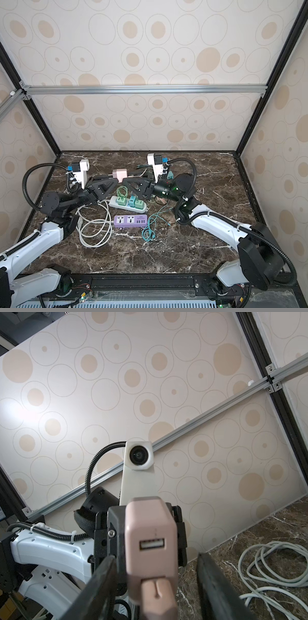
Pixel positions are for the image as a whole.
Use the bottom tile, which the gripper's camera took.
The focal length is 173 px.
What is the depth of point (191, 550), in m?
0.708
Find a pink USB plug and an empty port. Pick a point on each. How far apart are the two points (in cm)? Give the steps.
Pink USB plug: pixel (159, 600), depth ≈ 7.4 cm
Empty port: pixel (151, 544), depth ≈ 8.7 cm
Gap in the image plane ≈ 1.8 cm
Depth gap = 8.7 − 7.4 = 1.3 cm
Straight-line distance = √(gap in the image plane² + depth gap²) = √(1.8² + 1.3²) = 2.2 cm
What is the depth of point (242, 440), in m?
0.670
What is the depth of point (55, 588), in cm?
35.2
